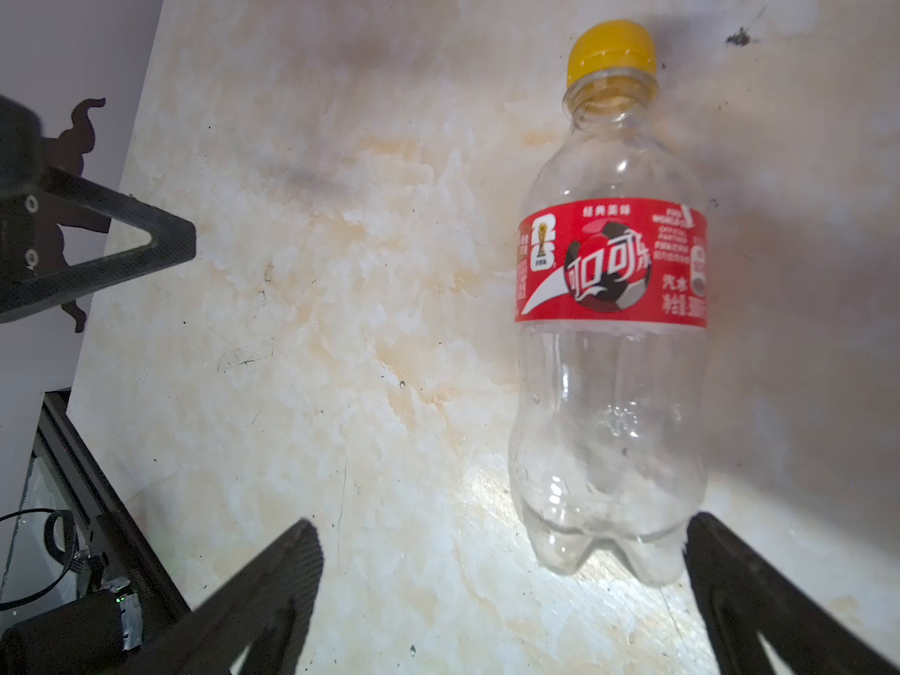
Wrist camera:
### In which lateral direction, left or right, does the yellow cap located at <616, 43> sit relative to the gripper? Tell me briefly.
Hmm, right.

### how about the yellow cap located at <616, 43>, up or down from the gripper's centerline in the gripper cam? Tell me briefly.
Up, in its own frame.

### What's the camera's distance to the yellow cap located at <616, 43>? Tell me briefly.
Roughly 0.123 metres from the viewpoint.

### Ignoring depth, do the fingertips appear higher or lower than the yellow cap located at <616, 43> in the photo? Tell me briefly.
In the photo, the fingertips appear lower than the yellow cap located at <616, 43>.

